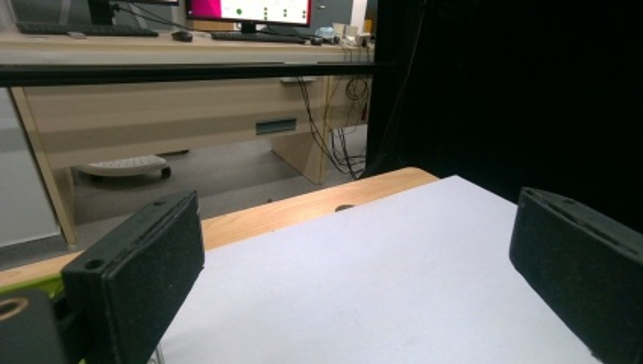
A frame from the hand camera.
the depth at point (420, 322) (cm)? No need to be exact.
33cm
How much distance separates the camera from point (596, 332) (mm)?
69mm
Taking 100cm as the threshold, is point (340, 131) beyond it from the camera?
yes
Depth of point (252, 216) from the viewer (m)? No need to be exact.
0.51m
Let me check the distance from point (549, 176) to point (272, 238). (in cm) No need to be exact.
108cm
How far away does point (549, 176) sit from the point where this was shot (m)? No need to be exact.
1.11m
